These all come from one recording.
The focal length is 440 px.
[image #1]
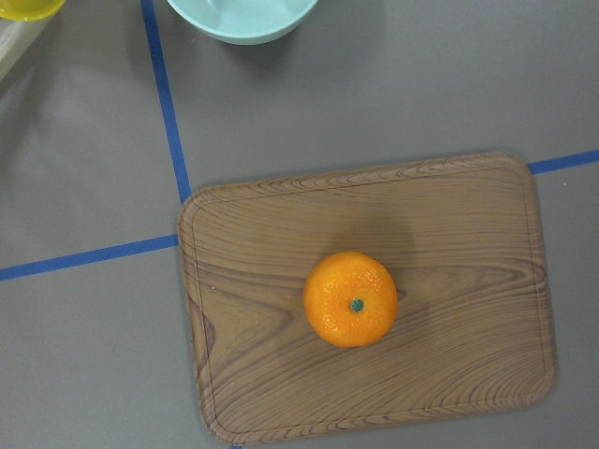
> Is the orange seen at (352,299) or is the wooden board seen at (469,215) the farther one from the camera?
the wooden board
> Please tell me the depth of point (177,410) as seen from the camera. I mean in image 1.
36.1 cm
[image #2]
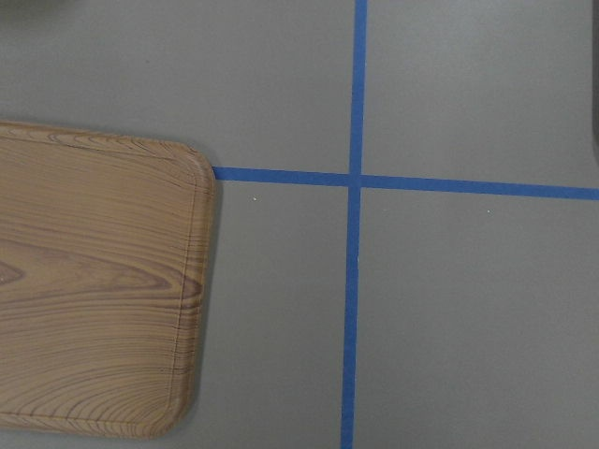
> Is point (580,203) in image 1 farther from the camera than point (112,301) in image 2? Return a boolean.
true
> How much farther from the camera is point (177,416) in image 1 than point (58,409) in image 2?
5.7 cm
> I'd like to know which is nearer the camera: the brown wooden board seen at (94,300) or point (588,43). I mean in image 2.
the brown wooden board seen at (94,300)
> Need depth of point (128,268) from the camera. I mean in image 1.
36.3 cm
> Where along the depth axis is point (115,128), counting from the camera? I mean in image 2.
32.5 cm
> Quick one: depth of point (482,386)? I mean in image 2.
34.9 cm
